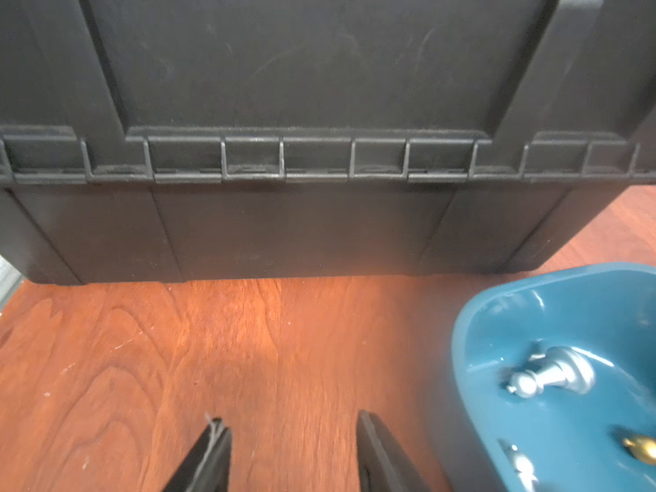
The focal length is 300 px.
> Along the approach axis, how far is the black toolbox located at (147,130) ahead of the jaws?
7.1 cm
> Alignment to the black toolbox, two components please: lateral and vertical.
6.3 cm left, 7.4 cm up
